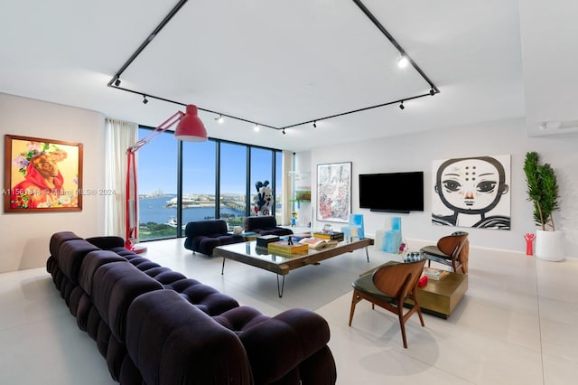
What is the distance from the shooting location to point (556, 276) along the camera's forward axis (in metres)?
4.07

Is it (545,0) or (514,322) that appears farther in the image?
(514,322)

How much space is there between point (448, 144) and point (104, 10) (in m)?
6.89

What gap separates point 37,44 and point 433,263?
654 cm

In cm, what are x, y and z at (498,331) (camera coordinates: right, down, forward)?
(199, 132, 249)

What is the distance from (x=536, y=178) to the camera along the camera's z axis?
16.7 ft

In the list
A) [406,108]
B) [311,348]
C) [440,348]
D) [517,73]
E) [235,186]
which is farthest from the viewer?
[235,186]

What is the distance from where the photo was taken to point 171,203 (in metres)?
6.94

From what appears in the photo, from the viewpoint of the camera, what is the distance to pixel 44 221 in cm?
452

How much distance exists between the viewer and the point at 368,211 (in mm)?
7871

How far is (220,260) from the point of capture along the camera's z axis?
493cm

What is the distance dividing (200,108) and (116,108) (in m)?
1.65

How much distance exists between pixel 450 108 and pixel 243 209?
634cm

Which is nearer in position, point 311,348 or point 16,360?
point 311,348

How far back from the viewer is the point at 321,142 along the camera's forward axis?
8344mm

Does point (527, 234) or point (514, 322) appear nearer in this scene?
point (514, 322)

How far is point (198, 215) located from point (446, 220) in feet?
21.4

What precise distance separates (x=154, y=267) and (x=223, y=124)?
4.00 metres

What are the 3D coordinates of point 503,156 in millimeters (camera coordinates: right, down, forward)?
(4657, -774, 5664)

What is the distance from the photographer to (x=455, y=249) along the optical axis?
3.65m

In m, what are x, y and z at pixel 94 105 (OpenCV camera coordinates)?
(-3.56, -1.60, 4.78)

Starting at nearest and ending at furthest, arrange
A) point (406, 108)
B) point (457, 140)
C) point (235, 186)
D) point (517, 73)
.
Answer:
1. point (517, 73)
2. point (406, 108)
3. point (457, 140)
4. point (235, 186)

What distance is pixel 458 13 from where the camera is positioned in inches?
91.2
